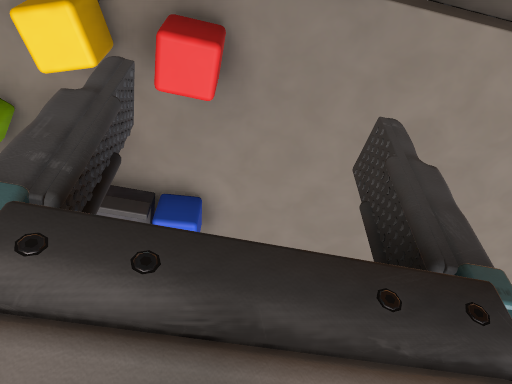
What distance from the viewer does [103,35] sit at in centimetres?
33.8

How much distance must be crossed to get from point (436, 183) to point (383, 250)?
0.027m

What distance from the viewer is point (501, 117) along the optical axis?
0.405m

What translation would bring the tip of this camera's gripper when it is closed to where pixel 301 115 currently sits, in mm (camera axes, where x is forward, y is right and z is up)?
(259, 51, 55)

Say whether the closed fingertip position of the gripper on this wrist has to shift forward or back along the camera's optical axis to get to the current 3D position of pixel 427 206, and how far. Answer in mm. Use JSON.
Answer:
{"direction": "back", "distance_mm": 42}

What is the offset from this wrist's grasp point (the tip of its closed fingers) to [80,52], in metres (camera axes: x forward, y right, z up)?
(0.163, -0.147, 0.088)

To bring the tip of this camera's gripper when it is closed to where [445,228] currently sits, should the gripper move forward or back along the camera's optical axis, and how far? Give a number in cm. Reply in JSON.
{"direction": "back", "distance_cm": 4.9}

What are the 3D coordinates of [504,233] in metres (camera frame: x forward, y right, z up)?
(0.524, 0.350, -0.058)

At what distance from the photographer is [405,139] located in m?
0.136

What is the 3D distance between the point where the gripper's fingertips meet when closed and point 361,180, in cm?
5.0

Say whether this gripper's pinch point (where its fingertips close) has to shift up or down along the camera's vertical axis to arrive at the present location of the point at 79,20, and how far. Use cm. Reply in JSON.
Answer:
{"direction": "up", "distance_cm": 11.0}

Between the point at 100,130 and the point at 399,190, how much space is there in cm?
9.0

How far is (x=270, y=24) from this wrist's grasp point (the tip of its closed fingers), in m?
0.235

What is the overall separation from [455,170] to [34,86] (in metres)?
0.489

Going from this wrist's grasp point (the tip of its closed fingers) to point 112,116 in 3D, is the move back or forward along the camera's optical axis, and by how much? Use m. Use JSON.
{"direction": "back", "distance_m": 0.041}

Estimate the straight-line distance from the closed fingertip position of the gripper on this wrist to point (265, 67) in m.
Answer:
0.244

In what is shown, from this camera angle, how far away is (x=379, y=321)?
2.48 inches

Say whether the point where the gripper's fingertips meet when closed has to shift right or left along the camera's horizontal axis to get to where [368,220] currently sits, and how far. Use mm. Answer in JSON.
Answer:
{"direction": "right", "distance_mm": 41}

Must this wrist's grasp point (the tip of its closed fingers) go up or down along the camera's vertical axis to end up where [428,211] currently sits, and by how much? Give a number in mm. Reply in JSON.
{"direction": "down", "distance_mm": 35}

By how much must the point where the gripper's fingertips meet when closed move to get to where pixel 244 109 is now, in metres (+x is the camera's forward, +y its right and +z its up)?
(0.256, -0.012, 0.061)
